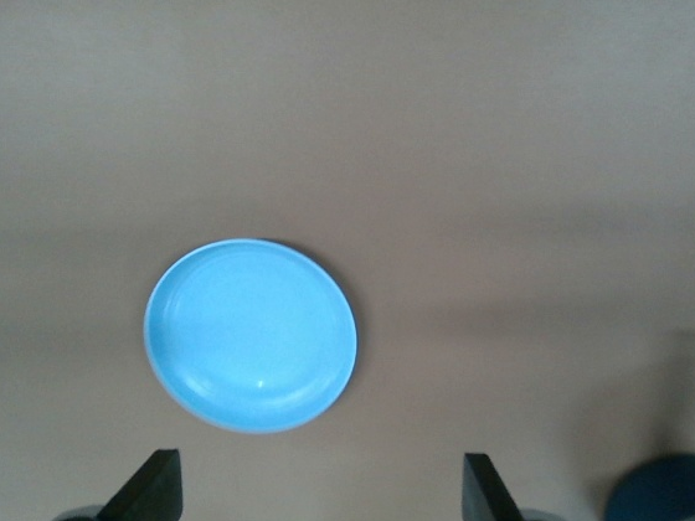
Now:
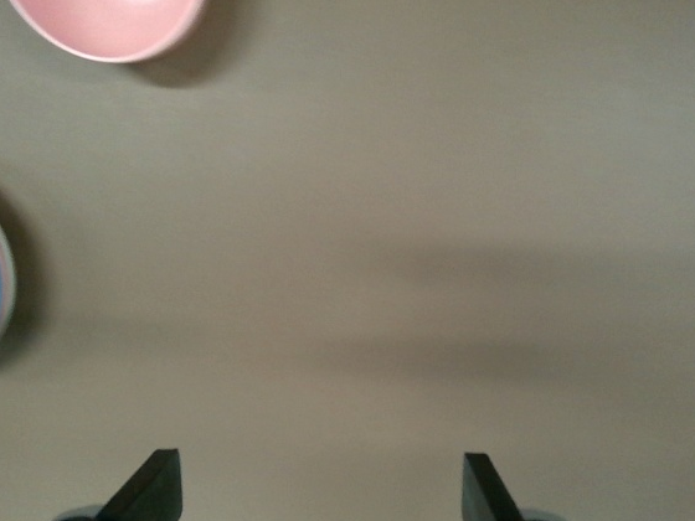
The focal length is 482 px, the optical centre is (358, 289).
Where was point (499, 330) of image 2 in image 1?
[257, 234]
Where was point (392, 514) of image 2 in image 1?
[205, 423]
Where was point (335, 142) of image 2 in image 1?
[49, 61]
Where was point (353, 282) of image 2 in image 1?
[105, 201]
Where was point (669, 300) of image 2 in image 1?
[423, 186]
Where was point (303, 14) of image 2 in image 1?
out of view
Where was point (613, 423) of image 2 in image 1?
[396, 318]
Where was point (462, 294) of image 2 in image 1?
[211, 202]
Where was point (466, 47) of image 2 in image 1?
out of view
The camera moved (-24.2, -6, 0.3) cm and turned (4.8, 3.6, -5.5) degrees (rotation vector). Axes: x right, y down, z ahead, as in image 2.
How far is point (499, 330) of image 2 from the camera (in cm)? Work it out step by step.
In image 1: (257, 234)
Lens distortion: small
Corrected for the turn = (257, 234) rotated by (-4.8, -3.6, 5.5) degrees = (230, 263)
Parallax in x = 230 − 499 = -269 px
Pixels from centre = 230 − 358 = -128 px
Depth = (focal length × move right − pixels from centre × move ahead) / parallax = (482 × (-24.2) − (-128) × 0.3) / (-269) = (-11664.4 − (-38.4)) / (-269) = -11626 / (-269) = 43.2 cm
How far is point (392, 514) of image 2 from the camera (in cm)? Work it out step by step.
In image 1: (205, 423)
Lens distortion: small
Corrected for the turn = (205, 423) rotated by (-4.8, -3.6, 5.5) degrees = (151, 454)
Parallax in x = 151 − 392 = -241 px
Pixels from centre = 151 − 358 = -207 px
Depth = (focal length × move right − pixels from centre × move ahead) / parallax = (482 × (-24.2) − (-207) × 0.3) / (-241) = (-11664.4 − (-62.1)) / (-241) = -11602.3 / (-241) = 48.1 cm
